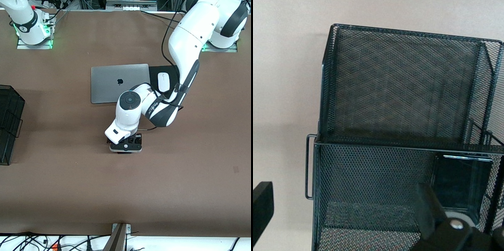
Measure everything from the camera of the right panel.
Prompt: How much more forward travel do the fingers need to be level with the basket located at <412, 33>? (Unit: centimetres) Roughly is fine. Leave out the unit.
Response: 22

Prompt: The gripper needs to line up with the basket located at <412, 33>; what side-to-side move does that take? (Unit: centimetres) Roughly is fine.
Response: right 9

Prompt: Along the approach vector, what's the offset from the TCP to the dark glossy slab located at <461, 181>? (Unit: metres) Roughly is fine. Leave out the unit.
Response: 0.14

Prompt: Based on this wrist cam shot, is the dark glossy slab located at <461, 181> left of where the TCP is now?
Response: No.

